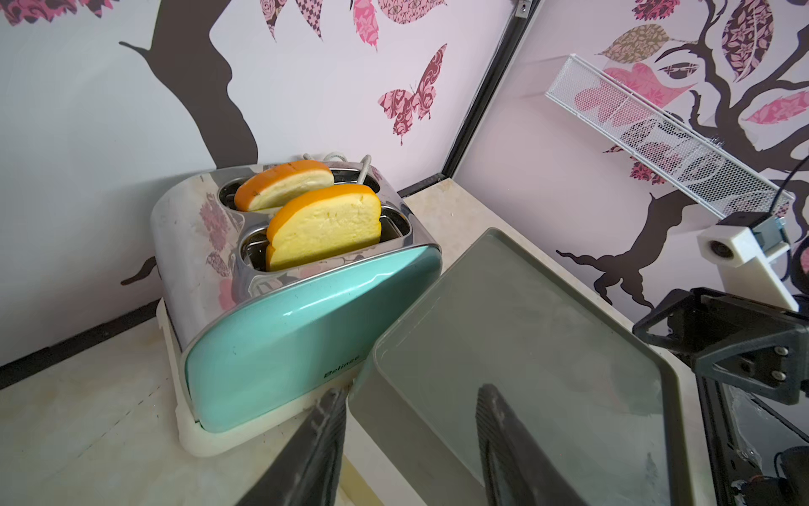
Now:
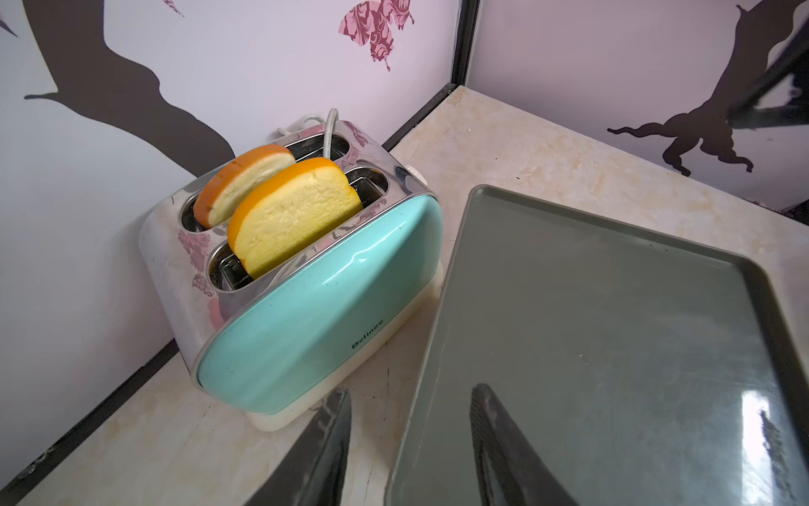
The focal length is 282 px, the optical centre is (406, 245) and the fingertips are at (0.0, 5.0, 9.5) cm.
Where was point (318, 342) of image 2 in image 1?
[312, 353]
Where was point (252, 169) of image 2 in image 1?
[303, 175]
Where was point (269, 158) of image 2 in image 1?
[318, 172]
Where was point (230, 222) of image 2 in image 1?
[278, 210]
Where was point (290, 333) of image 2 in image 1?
[299, 332]
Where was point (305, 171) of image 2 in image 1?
[356, 192]
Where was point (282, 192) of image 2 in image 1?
[334, 201]
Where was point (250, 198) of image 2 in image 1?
[304, 196]
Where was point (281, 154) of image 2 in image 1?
[326, 173]
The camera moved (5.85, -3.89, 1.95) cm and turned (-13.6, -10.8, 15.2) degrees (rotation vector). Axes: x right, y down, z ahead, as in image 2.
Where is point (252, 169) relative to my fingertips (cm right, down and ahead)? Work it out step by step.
Match in image 1: (303, 175)
Lens distortion: small
With the camera's turn undone = (303, 175) rotated by (13.6, 10.8, -15.2) degrees = (330, 129)
Shift in x = 330 - 252 = 78 px
Pixels from centre = 330 - 406 = -76 px
Depth = (focal length * move right - pixels from centre * move ahead) / shift = (282 * 5.85 - (-76) * 1.95) / 78 = (1649.7 - (-148.2)) / 78 = 1797.9 / 78 = 23.1 cm
Right of the camera ~ -12.6 cm
Down from the camera ~ -5.8 cm
From the fingertips = (right, down, depth) - fingertips = (-12.6, -5.8, 23.1) - (0.0, 5.0, 9.5) = (-12.6, -10.8, 13.6) cm
Between the fingers? no
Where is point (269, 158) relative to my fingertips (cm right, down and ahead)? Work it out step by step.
Match in image 1: (318, 172)
Lens distortion: small
With the camera's turn undone = (318, 172) rotated by (13.6, 10.8, -15.2) degrees = (343, 121)
Shift in x = 343 - 269 = 74 px
Pixels from centre = 343 - 406 = -63 px
Depth = (focal length * move right - pixels from centre * move ahead) / shift = (282 * 5.85 - (-63) * 1.95) / 74 = (1649.7 - (-122.85)) / 74 = 1772.55 / 74 = 24.0 cm
Right of the camera ~ -11.7 cm
Down from the camera ~ -6.9 cm
From the fingertips = (right, down, depth) - fingertips = (-11.7, -6.9, 24.0) - (0.0, 5.0, 9.5) = (-11.7, -11.9, 14.5) cm
Between the fingers? no
